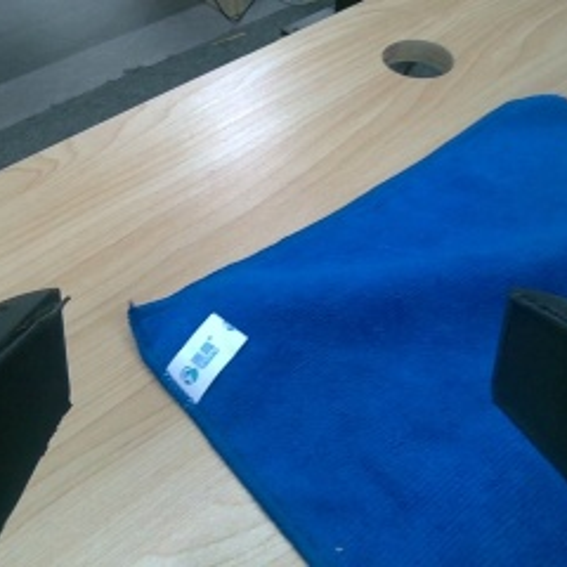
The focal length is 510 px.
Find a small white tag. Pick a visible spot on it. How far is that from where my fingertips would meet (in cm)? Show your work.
Where the fingertips would meet: pixel (269, 317), depth ~ 11.4 cm
Small white tag: pixel (209, 350), depth ~ 22.5 cm
Forward = object depth - fingertip depth = 22.5 - 11.4 = 11.1 cm
Right of the fingertips ~ -1.7 cm
Down from the fingertips ~ 2.2 cm
Total distance = sqrt(forward**2 + right**2 + down**2) = sqrt(11.1**2 + (-1.7)**2 + 2.2**2) = 11.4 cm
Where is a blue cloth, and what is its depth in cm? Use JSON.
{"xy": [395, 478], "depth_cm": 19.7}
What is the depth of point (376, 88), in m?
0.344
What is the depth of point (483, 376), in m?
0.219
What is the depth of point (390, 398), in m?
0.216
